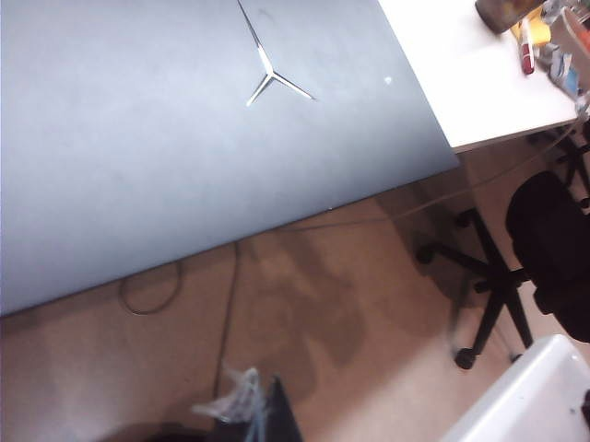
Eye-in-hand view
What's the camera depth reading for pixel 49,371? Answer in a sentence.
Pixel 49,371 has a depth from the camera of 78.6 cm.
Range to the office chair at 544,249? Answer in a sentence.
The office chair at 544,249 has a depth from the camera of 130.0 cm.
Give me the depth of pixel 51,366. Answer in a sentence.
The distance from the camera to pixel 51,366 comes out to 79.1 cm.
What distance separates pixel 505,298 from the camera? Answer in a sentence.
Seen from the camera, pixel 505,298 lies at a depth of 158.4 cm.
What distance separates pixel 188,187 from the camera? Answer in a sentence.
Measured from the camera, pixel 188,187 is 20.4 cm away.
